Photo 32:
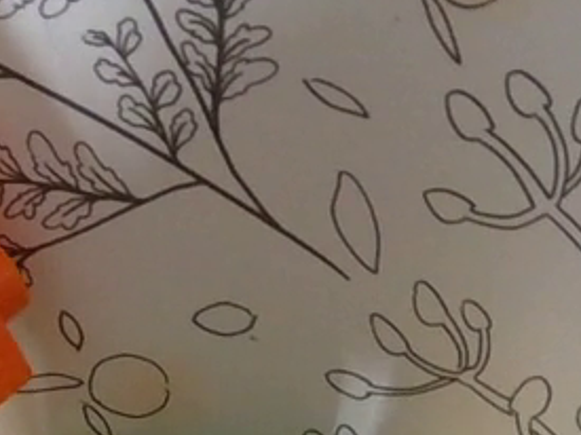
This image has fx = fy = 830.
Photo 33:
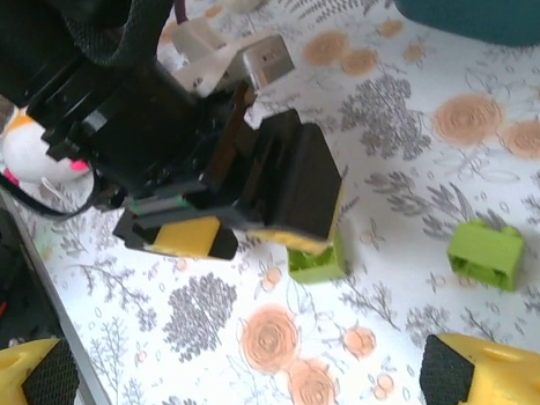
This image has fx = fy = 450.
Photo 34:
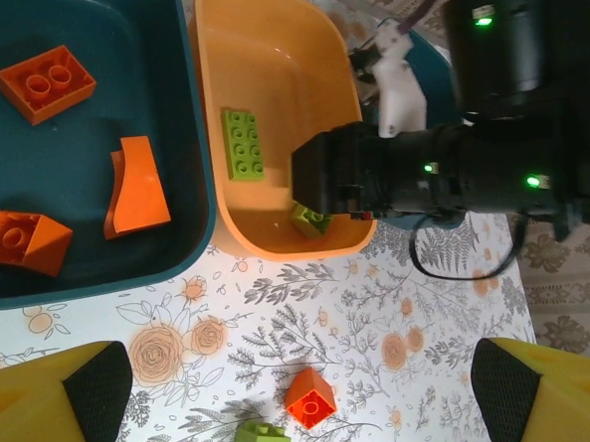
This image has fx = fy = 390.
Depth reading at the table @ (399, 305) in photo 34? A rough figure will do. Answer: I'd say 0.45 m.
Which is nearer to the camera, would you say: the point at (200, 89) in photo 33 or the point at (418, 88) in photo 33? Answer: The point at (200, 89) in photo 33 is nearer.
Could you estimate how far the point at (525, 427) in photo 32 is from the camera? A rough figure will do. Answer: The camera is 0.10 m from the point at (525, 427) in photo 32.
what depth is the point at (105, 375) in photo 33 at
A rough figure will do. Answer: I'd estimate 0.33 m.
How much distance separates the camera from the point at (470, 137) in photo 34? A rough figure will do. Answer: Maybe 0.22 m.
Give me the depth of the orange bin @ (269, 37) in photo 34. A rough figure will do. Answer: About 0.39 m.
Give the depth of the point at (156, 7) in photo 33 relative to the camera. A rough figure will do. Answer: 0.14 m or so.
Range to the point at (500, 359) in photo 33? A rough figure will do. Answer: The camera is 0.08 m from the point at (500, 359) in photo 33.
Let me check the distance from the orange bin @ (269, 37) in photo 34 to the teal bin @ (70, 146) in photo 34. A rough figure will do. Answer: I get 0.23 m.
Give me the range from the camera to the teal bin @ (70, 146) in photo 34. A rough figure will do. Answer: Somewhere near 0.27 m.
